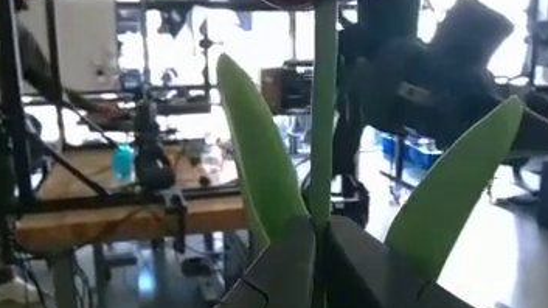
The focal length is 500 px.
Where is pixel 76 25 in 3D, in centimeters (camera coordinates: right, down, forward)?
(-167.3, -108.9, 430.6)

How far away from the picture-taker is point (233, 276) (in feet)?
6.78

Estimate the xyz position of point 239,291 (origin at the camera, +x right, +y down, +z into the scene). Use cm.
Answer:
(-0.5, 1.9, 7.1)

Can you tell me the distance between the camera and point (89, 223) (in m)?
1.33

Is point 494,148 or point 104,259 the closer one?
point 494,148

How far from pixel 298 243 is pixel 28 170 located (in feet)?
4.93

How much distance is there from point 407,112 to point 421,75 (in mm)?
28

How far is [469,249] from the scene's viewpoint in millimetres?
3126

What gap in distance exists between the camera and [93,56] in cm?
437.3

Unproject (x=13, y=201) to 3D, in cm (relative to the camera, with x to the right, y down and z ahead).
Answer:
(-73.7, 13.4, 143.2)

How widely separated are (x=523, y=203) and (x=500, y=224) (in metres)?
0.50

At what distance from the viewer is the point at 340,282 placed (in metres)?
0.09

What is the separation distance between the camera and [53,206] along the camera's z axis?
56.51 inches

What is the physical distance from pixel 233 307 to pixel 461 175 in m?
0.06

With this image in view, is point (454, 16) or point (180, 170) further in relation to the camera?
point (180, 170)

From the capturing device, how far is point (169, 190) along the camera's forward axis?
1.52 m

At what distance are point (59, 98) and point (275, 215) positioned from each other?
2.29 m

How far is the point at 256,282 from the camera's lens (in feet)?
0.24

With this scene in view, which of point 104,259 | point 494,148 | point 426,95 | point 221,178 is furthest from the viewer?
point 104,259

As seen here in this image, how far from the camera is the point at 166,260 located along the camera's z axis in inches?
95.45

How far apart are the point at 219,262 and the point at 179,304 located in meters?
0.32

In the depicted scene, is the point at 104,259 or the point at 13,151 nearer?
the point at 13,151

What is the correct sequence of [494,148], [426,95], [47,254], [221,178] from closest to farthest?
[494,148], [426,95], [47,254], [221,178]
